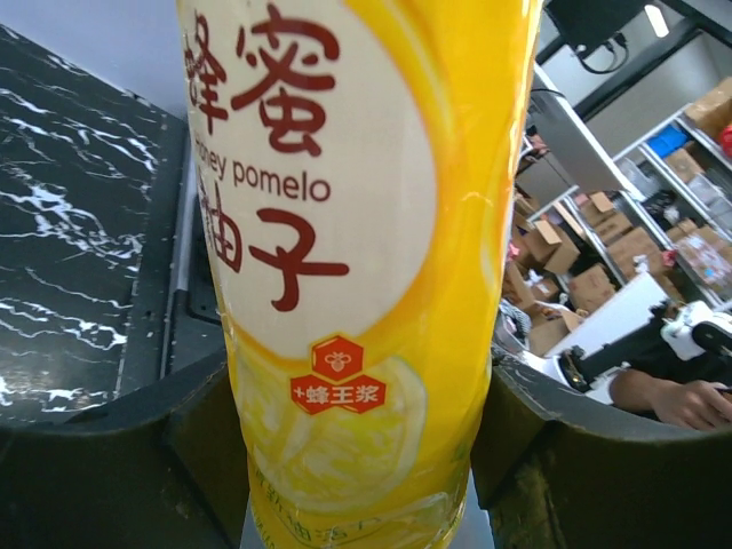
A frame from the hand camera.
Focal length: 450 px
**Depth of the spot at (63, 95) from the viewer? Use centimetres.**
Approximately 52.1 centimetres

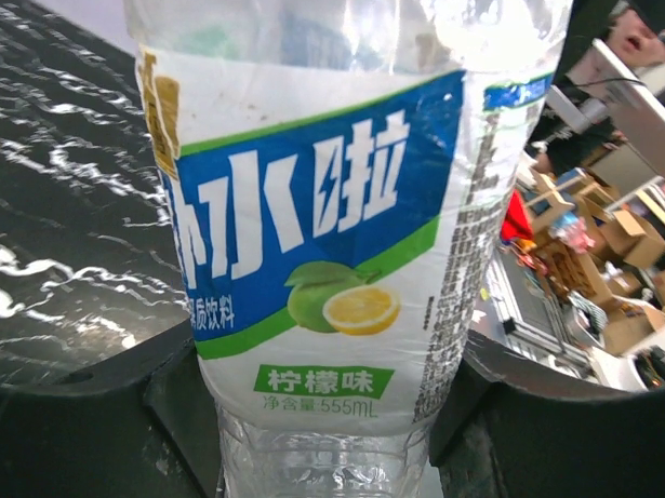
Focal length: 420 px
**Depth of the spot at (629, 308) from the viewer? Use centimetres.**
Approximately 321.5 centimetres

